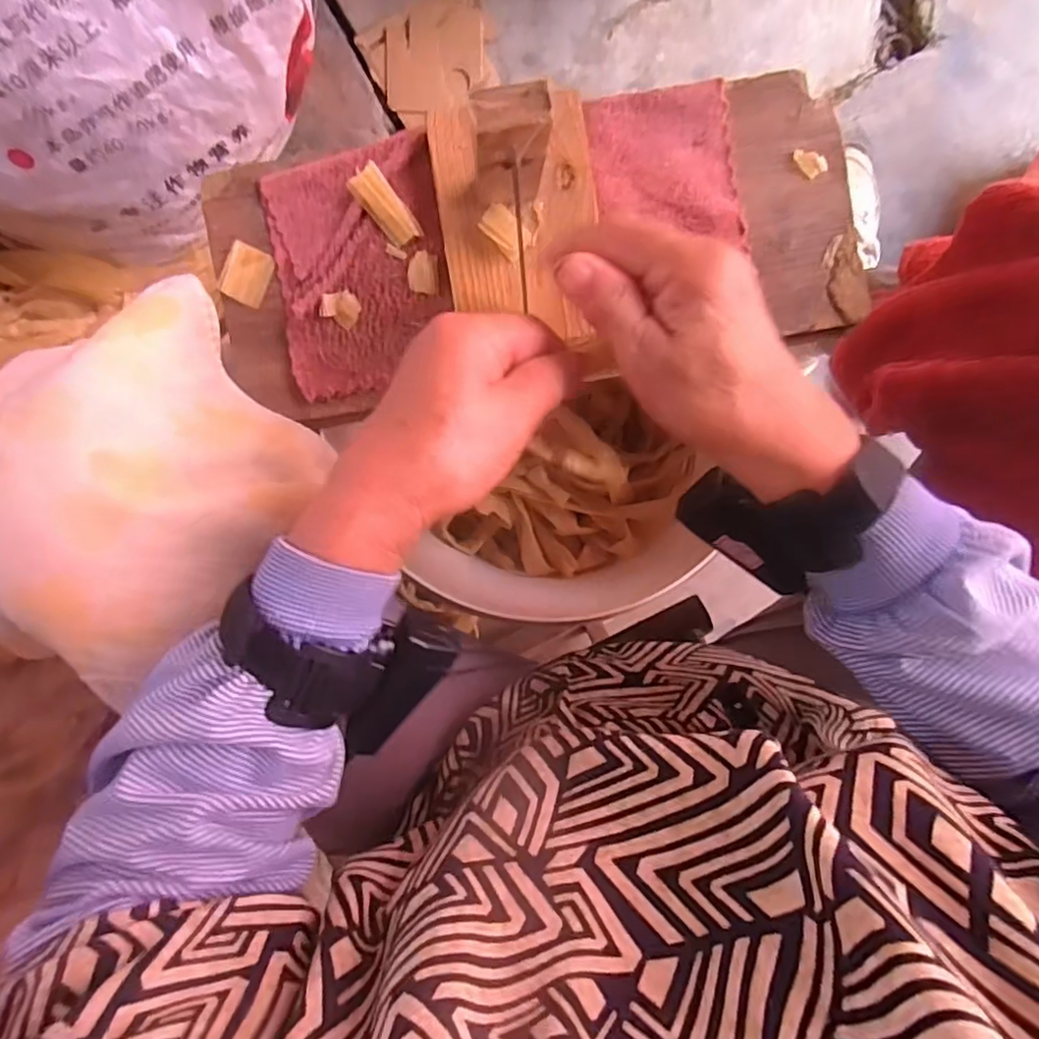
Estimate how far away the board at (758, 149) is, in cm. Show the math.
Endpoints: (215, 272), (845, 162)
Physical size: about 37.5 cm
Apparent size = sqrt((845 - 215)^2 + (272 - 162)^2) = 640 px
Focal length: about 630 px
Distance from the camera = focal length * physical size / apparent size = 630 * 37.5 / 640 = 36.9 cm
